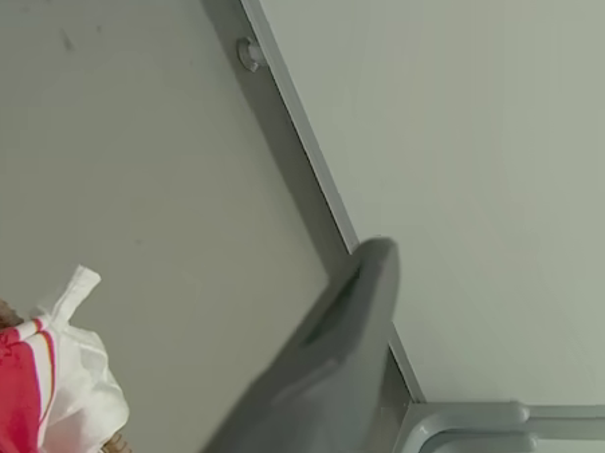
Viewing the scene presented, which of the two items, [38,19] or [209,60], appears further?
[209,60]

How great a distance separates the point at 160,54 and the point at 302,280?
1.108 ft

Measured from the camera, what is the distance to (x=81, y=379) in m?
0.422

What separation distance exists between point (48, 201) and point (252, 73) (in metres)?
0.323

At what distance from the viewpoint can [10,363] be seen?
36.3cm

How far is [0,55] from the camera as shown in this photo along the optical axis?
0.584m

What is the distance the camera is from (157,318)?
2.295 ft

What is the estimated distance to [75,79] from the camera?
2.103 feet

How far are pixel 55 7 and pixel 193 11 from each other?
17.3 cm

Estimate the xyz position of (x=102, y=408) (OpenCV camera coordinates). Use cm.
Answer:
(-11.3, 10.7, 43.4)

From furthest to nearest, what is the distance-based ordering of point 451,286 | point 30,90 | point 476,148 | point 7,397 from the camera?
point 451,286
point 476,148
point 30,90
point 7,397

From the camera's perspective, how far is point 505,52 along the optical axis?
2.070 ft

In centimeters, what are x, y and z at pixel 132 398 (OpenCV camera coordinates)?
(-14.9, 15.8, 66.7)

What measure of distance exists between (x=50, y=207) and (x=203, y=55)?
0.848 ft

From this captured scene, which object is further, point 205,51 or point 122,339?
point 205,51

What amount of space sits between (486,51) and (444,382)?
0.521 m

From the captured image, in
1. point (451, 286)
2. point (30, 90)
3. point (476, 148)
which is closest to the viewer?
point (30, 90)

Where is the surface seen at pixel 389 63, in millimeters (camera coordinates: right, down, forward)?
(90, -174, 694)

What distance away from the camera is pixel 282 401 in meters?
0.082

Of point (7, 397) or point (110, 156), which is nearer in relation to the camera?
point (7, 397)

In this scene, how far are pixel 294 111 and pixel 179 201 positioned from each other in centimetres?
16.2

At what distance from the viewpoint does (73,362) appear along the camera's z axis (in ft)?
1.372

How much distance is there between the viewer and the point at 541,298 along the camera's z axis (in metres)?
0.793
